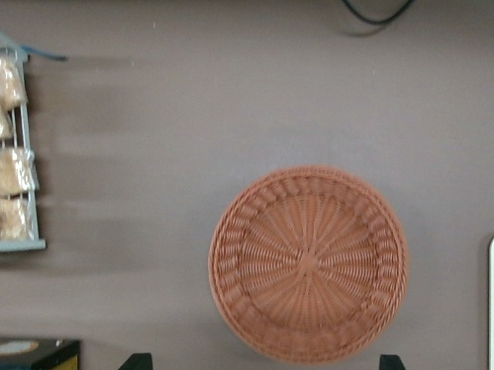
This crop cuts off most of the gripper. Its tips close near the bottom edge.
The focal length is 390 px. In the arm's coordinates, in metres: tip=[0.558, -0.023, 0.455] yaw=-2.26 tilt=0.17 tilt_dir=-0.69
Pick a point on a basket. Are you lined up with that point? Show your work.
Basket: at (309, 258)
Spot straight below the gripper: (288, 272)
Error right in the image ≈ 0.032 m
Error up in the image ≈ 0.021 m
Image right, in the arm's axes = (cos(yaw), sin(yaw)) = (cos(-2.26), sin(-2.26)) = (-0.636, -0.772)
Image up, in the arm's axes = (-sin(yaw), cos(yaw)) = (0.772, -0.636)
Move = error right × image right + error up × image up = 0.032 × (-0.636, -0.772) + 0.021 × (0.772, -0.636) = (-0.004, -0.038) m
Goal = tip + move = (0.558, -0.023) + (-0.004, -0.038) = (0.554, -0.061) m
Length of the move = √((-0.004)² + (-0.038)²) = 0.038 m
Lined up (within 0.02 m)? 0.038 ≥ 0.02, so no
